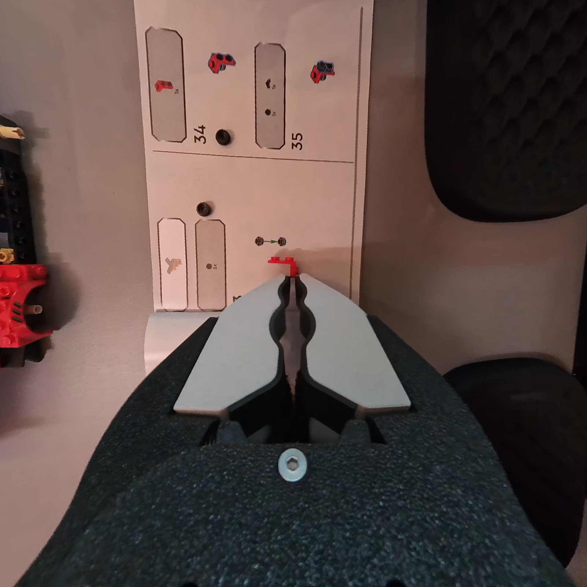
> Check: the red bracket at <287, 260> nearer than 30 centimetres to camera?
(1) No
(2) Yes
2
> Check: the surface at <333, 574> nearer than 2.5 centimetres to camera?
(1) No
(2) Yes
1
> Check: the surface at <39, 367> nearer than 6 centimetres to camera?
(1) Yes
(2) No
2
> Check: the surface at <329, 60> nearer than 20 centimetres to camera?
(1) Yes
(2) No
1
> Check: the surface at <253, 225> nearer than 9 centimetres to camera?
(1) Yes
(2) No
2
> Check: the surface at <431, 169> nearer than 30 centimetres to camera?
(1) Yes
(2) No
1
